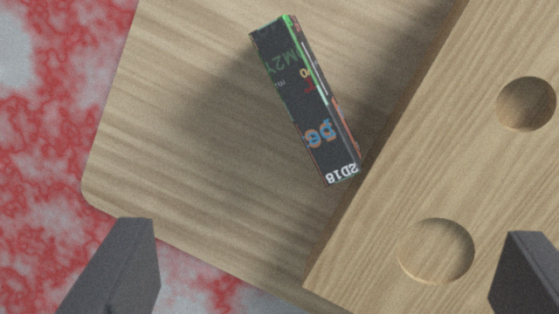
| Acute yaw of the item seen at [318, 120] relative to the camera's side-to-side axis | 62° |
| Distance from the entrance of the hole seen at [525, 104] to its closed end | 0.4 inches |
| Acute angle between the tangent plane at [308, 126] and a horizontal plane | 0° |
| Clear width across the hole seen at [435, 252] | 1.5 inches |
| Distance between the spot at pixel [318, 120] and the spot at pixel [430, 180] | 2.6 inches |
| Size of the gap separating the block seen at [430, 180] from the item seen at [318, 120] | 0.2 inches |
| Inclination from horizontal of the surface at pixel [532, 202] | 0° |
